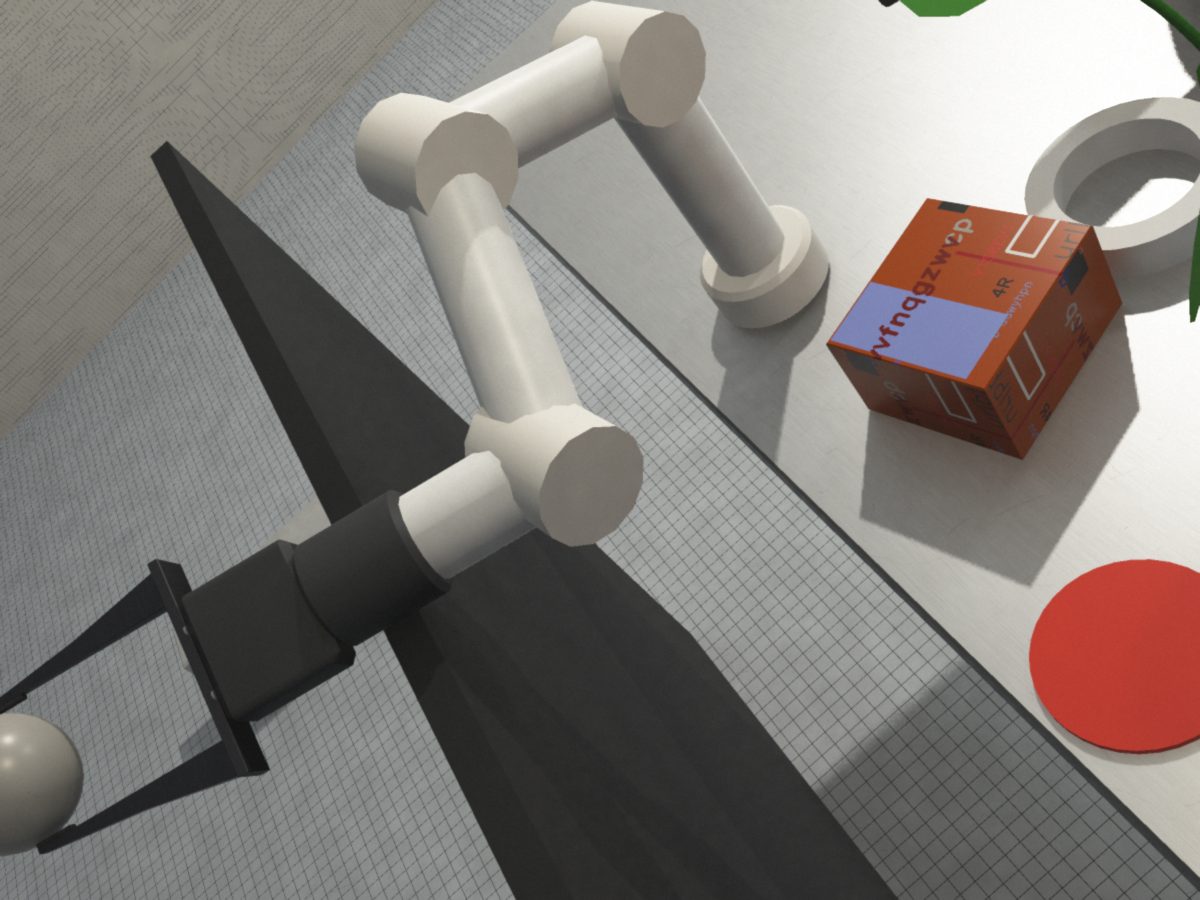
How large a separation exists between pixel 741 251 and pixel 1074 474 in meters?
0.24

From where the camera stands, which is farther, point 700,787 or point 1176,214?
point 700,787

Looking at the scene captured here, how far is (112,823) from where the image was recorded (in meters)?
0.59

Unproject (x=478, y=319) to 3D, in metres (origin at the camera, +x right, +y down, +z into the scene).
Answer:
(-0.056, -0.060, 0.581)

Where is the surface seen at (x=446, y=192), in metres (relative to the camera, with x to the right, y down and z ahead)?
(-0.073, -0.122, 0.597)

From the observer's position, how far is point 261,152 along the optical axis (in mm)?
3259

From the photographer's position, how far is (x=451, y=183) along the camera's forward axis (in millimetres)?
598

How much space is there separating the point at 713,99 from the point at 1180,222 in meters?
0.41

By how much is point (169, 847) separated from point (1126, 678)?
1873mm

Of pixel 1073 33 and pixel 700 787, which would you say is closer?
pixel 1073 33

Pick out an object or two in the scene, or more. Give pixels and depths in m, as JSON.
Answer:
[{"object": "coaster", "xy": [1123, 656], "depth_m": 0.549}, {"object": "box", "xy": [978, 323], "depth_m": 0.616}]

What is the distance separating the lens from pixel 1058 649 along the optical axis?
56.7 cm

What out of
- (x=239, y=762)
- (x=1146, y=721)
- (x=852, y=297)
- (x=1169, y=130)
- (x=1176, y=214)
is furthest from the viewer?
(x=852, y=297)

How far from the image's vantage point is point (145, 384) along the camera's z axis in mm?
3004

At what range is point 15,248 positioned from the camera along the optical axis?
10.029 ft

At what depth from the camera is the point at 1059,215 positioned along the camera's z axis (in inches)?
26.69

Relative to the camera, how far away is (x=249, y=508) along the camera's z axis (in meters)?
2.49

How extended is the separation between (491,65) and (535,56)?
0.180 feet
